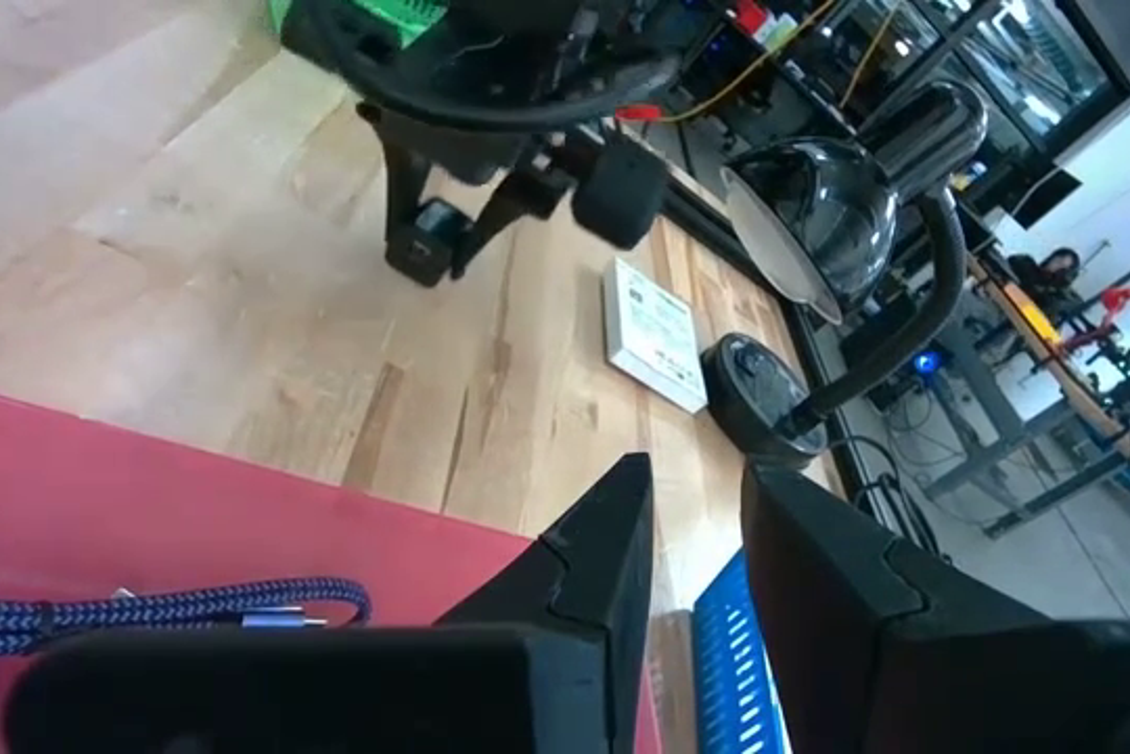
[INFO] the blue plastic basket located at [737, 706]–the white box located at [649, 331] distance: 27.2 cm
